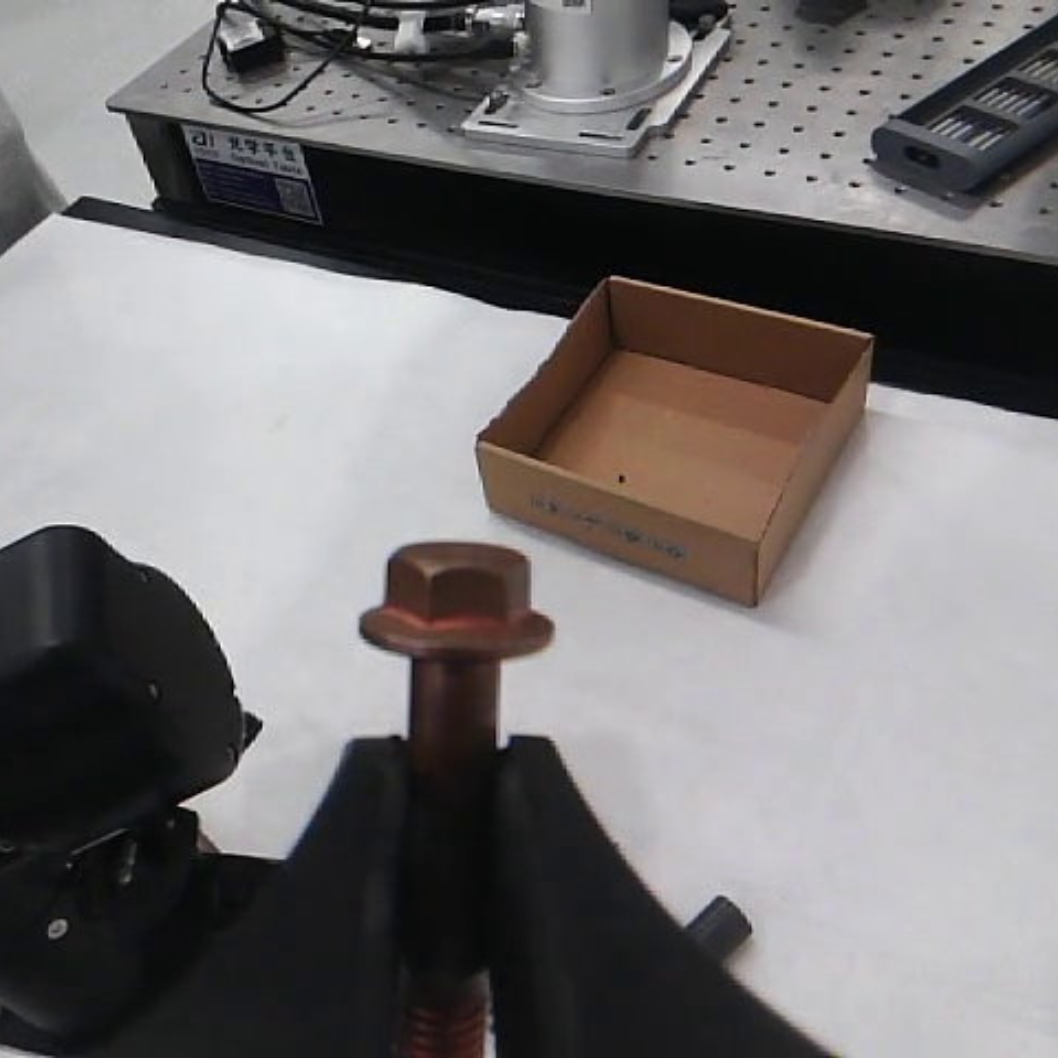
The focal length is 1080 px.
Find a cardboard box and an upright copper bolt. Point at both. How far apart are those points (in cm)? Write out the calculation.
Cardboard box: at (613, 497), depth ≈ 50.6 cm
Upright copper bolt: at (452, 664), depth ≈ 10.4 cm
Difference in the image plane ≈ 7.8 cm
Depth difference = 50.6 - 10.4 = 40.2 cm
Straight-line distance = sqrt(difference in the image plane^2 + depth difference^2) = sqrt(7.8^2 + 40.2^2) = 40.9 cm
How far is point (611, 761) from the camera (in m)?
0.471
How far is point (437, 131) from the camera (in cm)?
74.0
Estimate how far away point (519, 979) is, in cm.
8.6
